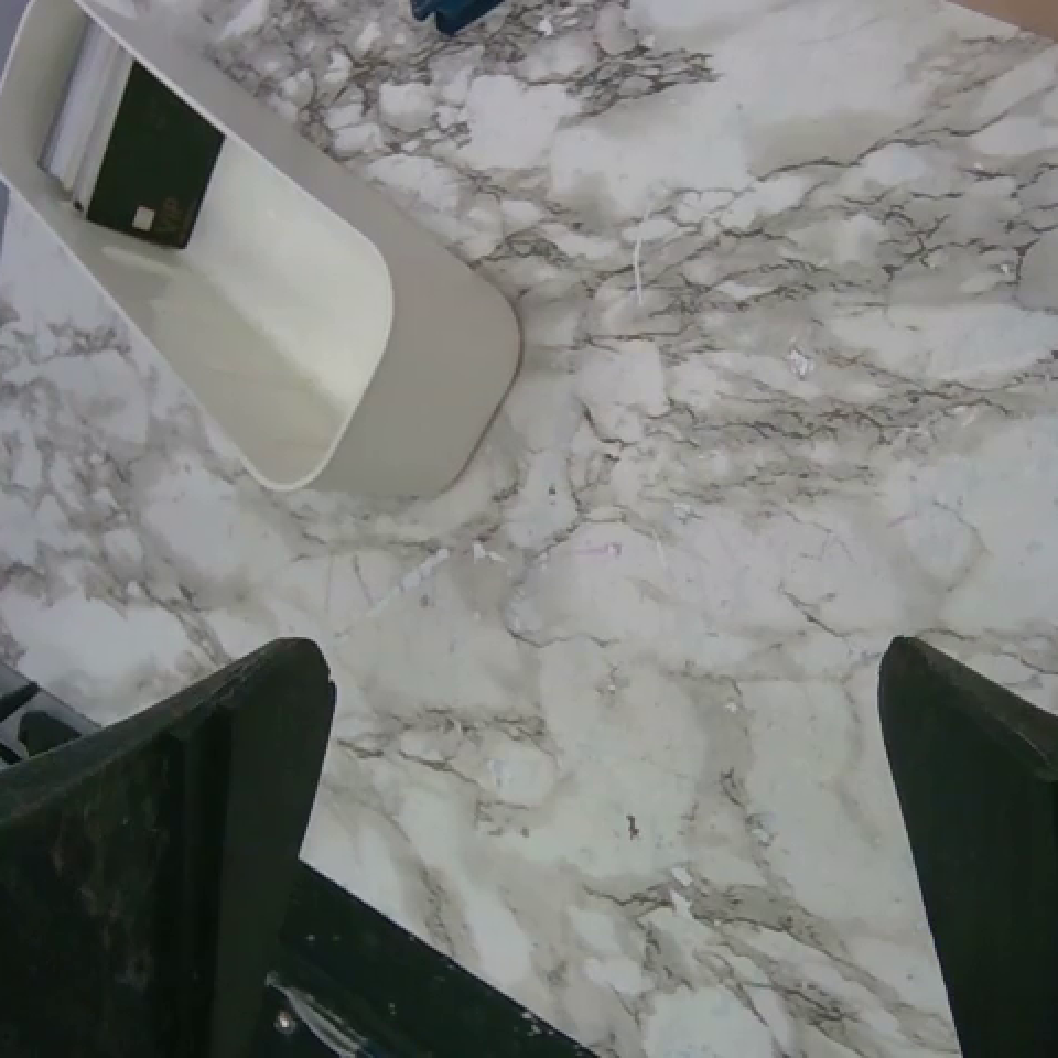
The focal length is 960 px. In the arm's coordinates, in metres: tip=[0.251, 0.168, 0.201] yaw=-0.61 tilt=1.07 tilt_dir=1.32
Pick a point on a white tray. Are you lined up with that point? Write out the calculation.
White tray: pixel (333, 336)
Where the gripper would land if lowered vertically: (938, 635)
Offset right in the picture ≈ -0.281 m
Offset up in the picture ≈ 0.144 m
Picture right, in the arm's axes = (cos(yaw), sin(yaw)) = (cos(-0.61), sin(-0.61)) = (0.820, -0.573)
Picture up, in the arm's axes = (-sin(yaw), cos(yaw)) = (0.573, 0.820)
Move = offset right · picture right + offset up · picture up = -0.281 · (0.820, -0.573) + 0.144 · (0.573, 0.820) = (-0.148, 0.279) m
Target = tip + move = (0.251, 0.168) + (-0.148, 0.279) = (0.103, 0.447) m
Distance to move = √((-0.148)² + 0.279²) = 0.316 m
Lined up (within 0.02 m)? 0.316 ≥ 0.02, so no
